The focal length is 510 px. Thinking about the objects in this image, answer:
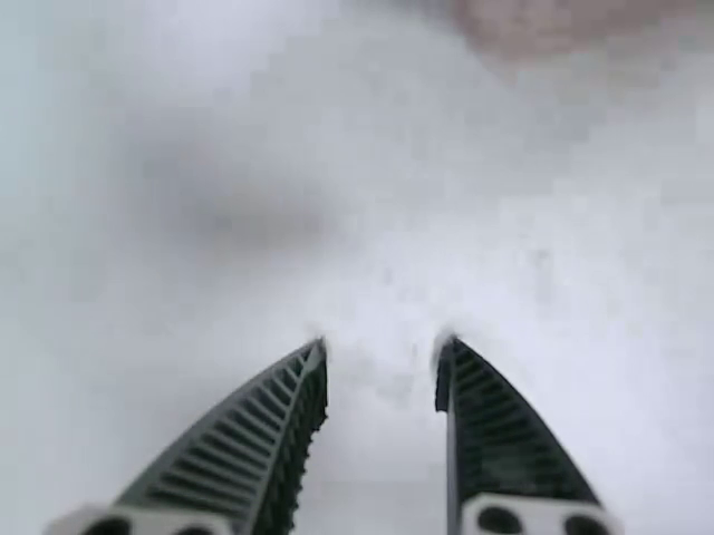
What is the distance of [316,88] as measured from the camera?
0.658ft

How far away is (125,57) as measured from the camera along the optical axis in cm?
21.2

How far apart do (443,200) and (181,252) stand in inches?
4.62

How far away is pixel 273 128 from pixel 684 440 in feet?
0.69

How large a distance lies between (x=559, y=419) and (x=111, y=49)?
24.1 centimetres

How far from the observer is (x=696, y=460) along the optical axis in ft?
0.68

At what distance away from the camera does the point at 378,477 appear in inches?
9.26

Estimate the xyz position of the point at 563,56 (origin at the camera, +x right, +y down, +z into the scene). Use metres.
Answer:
(0.078, -0.073, 0.181)

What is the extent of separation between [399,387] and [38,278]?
17.7 cm

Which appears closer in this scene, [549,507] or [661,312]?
[549,507]

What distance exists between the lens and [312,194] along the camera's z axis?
0.21m

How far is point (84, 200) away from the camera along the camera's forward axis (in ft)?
0.75

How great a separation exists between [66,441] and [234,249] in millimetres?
143

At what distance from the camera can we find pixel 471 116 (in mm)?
192

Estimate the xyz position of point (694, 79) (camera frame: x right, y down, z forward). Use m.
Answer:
(0.121, -0.063, 0.176)

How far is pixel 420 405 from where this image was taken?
223 mm

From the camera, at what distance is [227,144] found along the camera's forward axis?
8.37 inches

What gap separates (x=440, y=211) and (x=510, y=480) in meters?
0.13

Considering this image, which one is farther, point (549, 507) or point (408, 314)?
point (408, 314)

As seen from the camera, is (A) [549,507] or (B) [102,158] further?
(B) [102,158]

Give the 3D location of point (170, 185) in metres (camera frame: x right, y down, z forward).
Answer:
(-0.076, -0.033, 0.222)
